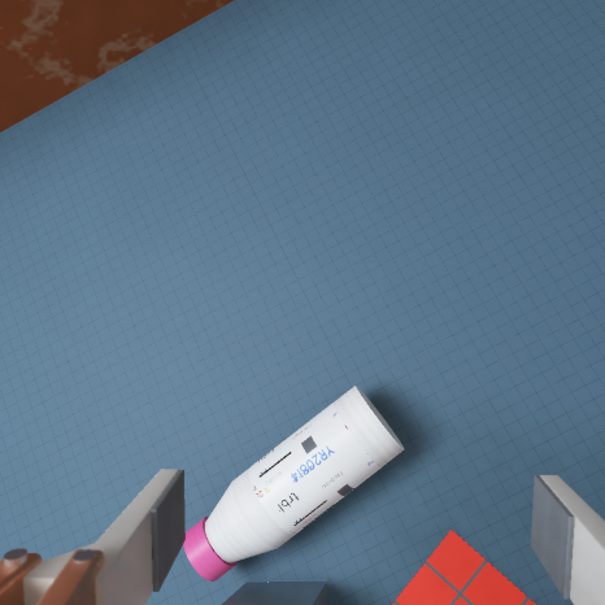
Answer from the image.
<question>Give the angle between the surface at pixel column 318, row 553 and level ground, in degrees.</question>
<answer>0 deg</answer>
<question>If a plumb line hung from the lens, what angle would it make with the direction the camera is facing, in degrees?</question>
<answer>18 deg</answer>
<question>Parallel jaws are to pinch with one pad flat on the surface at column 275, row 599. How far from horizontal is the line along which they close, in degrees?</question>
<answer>0 deg</answer>
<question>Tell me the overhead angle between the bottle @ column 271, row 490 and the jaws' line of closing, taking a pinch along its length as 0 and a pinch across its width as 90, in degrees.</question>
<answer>38 deg</answer>
